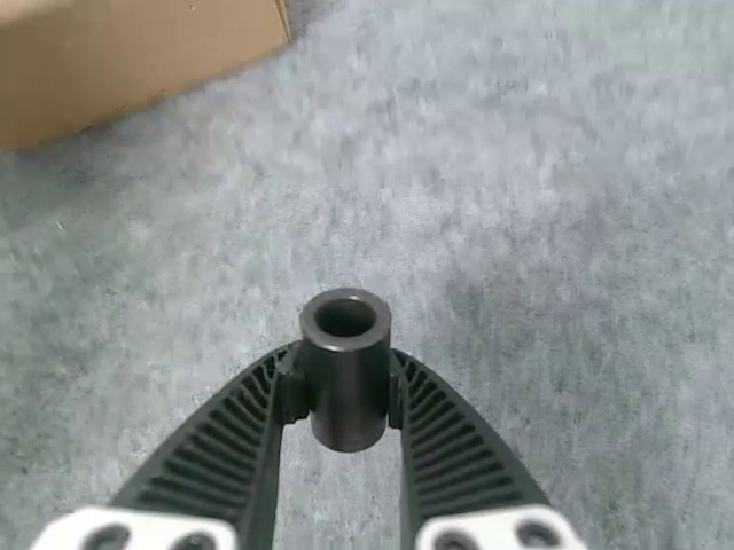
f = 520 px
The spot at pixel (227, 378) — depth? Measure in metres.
0.221

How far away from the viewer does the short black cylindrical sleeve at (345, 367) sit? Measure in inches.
4.3

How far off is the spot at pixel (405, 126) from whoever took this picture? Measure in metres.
0.255

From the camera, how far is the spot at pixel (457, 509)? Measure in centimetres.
8.2

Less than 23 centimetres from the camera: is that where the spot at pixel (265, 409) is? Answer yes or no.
yes

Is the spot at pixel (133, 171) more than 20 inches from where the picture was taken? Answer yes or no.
no

